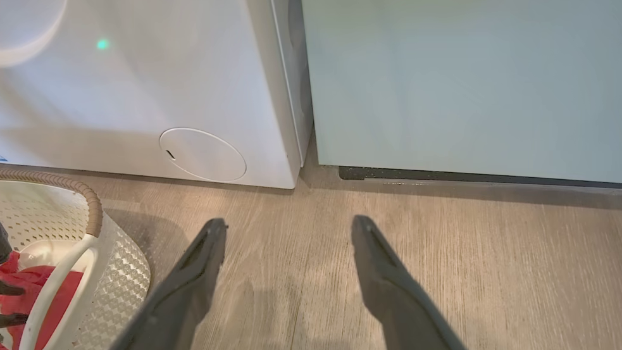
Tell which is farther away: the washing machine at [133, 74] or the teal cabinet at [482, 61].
The washing machine.
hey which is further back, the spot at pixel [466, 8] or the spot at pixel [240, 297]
The spot at pixel [240, 297].
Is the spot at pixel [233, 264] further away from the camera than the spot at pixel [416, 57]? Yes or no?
Yes.
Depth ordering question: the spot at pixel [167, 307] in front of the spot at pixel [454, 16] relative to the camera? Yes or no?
Yes.
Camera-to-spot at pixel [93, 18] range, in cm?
About 23 cm.
